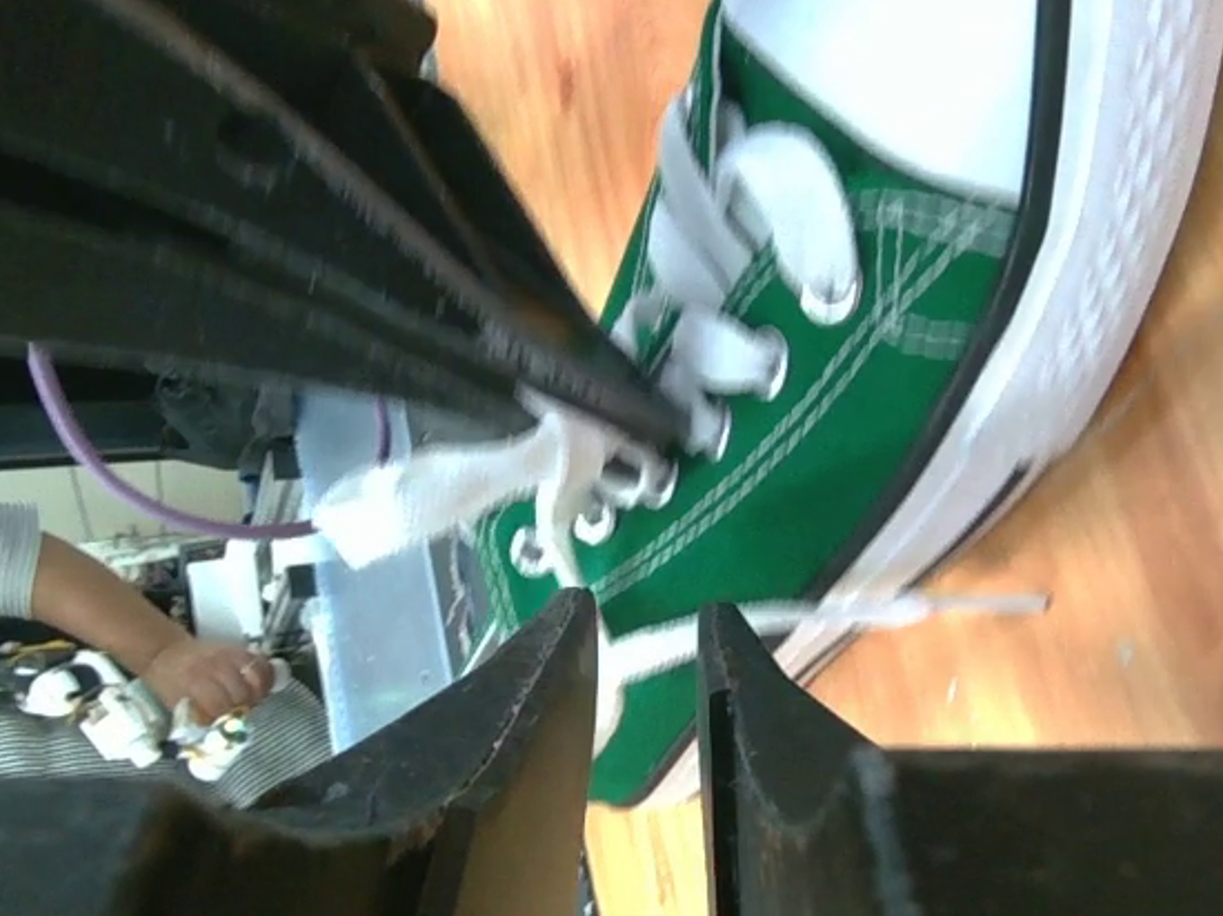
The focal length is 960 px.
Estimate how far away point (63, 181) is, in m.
0.110
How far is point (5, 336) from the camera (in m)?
0.116
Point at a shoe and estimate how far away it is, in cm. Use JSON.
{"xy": [937, 123], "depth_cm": 12.4}
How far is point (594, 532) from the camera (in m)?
0.188
